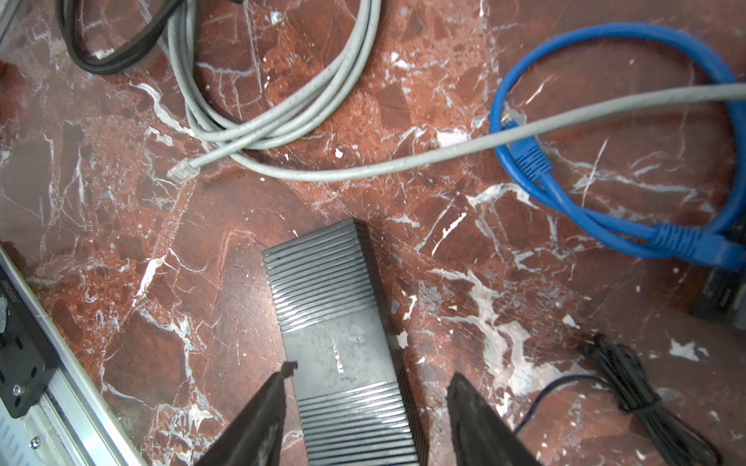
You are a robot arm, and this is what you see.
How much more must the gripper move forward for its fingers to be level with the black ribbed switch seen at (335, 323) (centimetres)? 5.5
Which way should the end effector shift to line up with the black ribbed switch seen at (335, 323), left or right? left
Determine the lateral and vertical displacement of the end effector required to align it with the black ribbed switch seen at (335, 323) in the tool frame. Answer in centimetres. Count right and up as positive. -1.5, -2.6
